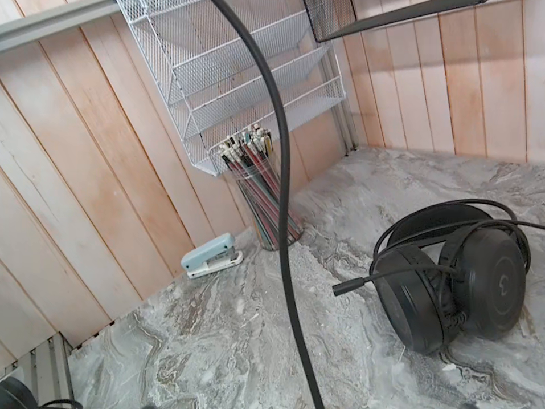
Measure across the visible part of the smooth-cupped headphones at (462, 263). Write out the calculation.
True size ≈ 18.2 cm
Edges: (410, 214), (518, 316)
Size in pixels = sqrt((518 - 410)^2 + (316 - 214)^2) = 149 px
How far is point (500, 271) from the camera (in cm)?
35.7
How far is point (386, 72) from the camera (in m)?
0.808
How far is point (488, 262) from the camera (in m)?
0.349
